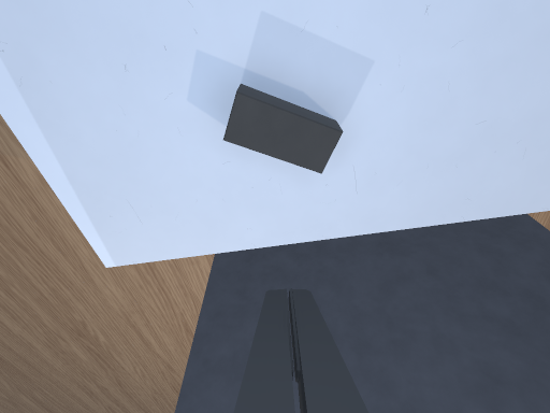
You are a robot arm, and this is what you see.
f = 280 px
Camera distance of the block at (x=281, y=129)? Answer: 257 millimeters.
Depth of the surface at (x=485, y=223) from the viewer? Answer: 841 millimeters.
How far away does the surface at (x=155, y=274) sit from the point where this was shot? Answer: 1475 millimeters.
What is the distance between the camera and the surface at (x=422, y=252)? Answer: 787 millimeters.
